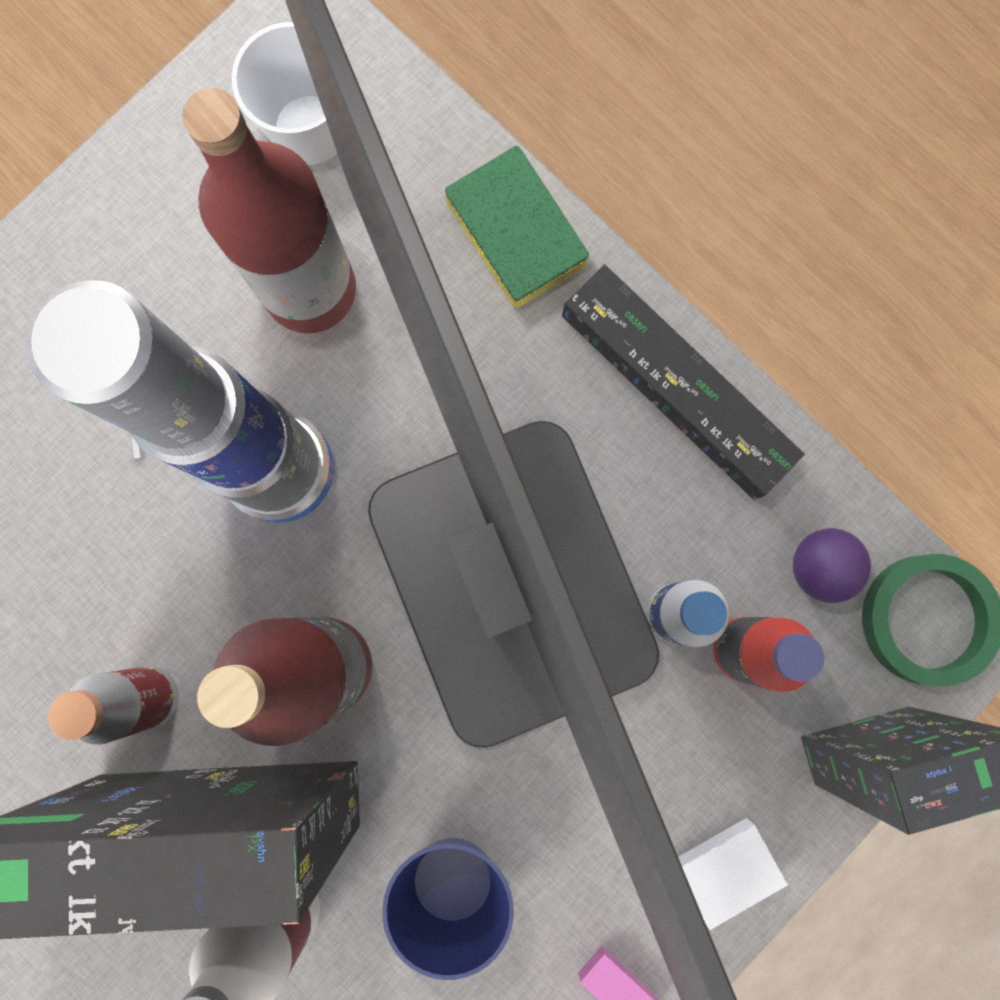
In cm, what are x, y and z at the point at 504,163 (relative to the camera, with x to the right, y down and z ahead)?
(0.4, -26.5, 84.8)

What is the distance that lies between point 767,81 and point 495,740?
145.1 cm

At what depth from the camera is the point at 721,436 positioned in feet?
2.673

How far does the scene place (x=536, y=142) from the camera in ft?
6.039

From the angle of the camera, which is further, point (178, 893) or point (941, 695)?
point (941, 695)

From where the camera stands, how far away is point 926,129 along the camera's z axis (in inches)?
72.72

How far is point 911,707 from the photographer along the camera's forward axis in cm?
82.4

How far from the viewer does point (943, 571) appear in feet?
2.715

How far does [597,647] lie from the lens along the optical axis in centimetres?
82.6

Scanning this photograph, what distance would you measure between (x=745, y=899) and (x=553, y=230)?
0.525m

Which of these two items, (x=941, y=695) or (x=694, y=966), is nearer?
(x=694, y=966)

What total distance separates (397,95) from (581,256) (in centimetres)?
20.8

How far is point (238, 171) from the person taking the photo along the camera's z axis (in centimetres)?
60.3

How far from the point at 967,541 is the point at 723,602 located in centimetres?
121.4

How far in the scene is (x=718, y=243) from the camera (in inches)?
71.81

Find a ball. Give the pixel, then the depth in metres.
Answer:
[831, 565], 0.788 metres

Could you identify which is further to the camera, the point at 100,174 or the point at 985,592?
the point at 100,174

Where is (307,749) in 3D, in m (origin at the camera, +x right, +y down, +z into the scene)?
(-0.148, 0.191, 0.826)
